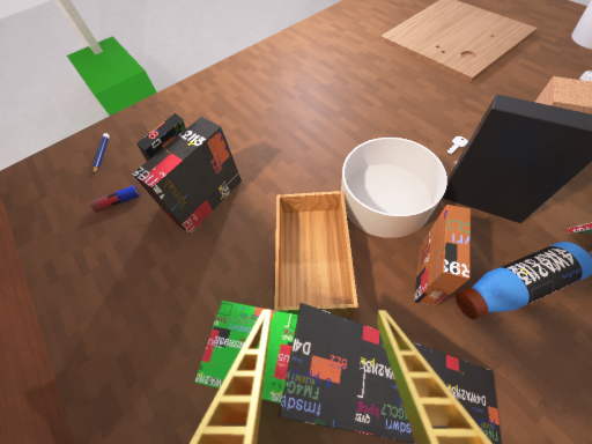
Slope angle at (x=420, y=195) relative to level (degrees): 0
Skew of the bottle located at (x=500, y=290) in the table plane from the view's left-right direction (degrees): 21
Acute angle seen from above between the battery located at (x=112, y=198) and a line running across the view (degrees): 23
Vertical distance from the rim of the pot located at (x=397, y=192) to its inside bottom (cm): 5.1
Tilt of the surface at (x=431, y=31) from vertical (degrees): 90
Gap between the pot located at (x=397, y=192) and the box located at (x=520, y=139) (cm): 1.1
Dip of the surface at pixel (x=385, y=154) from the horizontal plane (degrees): 89
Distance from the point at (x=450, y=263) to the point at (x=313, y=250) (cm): 16.4
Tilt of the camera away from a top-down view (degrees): 31
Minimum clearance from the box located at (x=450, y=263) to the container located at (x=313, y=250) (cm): 7.0
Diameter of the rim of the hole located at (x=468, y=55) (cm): 2.8
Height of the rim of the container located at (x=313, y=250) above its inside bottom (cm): 3.8
